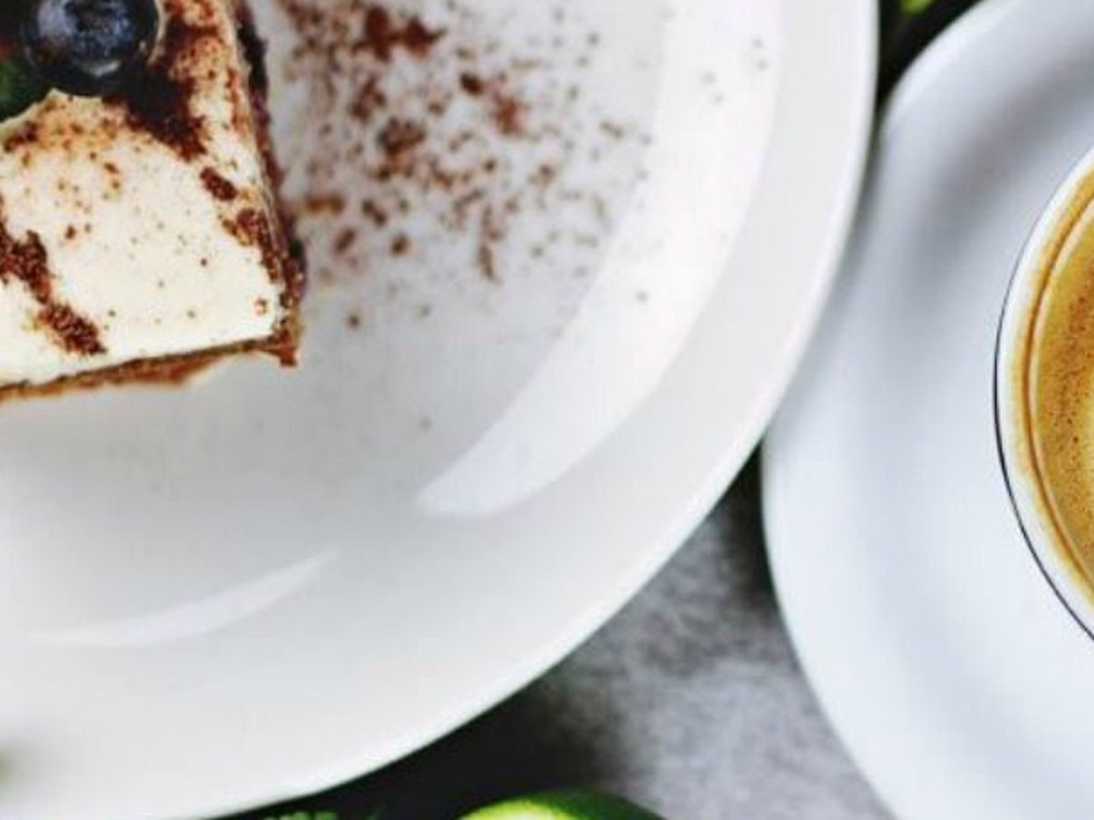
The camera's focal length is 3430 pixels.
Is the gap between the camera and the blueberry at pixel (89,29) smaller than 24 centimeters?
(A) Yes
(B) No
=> B
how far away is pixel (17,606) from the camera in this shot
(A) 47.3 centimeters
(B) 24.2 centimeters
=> A
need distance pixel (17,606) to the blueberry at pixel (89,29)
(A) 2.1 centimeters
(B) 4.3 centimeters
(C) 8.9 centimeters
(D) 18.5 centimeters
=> C
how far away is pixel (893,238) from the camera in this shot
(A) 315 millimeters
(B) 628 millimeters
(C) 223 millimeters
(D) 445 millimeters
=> D
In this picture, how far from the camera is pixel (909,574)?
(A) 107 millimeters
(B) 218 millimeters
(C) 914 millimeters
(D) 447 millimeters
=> D
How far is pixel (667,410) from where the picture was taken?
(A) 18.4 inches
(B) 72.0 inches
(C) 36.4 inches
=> A
